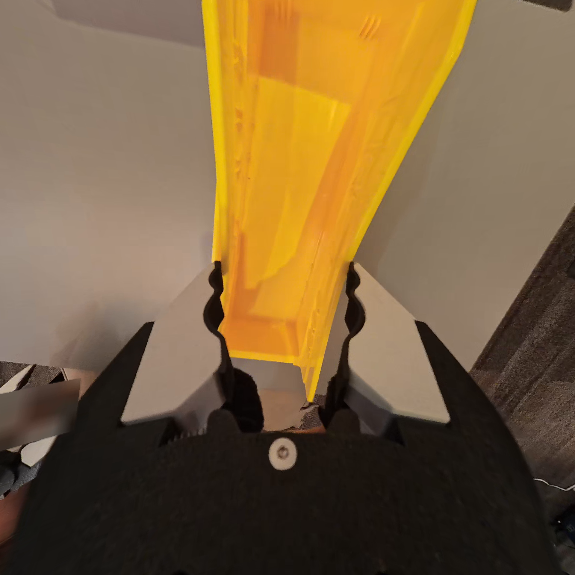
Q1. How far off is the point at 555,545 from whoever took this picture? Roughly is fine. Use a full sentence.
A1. The depth of the point at 555,545 is 201 cm.

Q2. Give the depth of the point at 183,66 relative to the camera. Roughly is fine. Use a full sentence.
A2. The camera is separated from the point at 183,66 by 26 cm.

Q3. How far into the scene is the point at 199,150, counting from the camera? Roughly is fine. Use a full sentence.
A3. Relative to the camera, the point at 199,150 sits at a depth of 30 cm.

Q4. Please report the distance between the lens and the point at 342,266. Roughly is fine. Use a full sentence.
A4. The range from the camera to the point at 342,266 is 16 cm.

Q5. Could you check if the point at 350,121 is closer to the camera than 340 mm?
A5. Yes

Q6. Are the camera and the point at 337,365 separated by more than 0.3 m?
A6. Yes

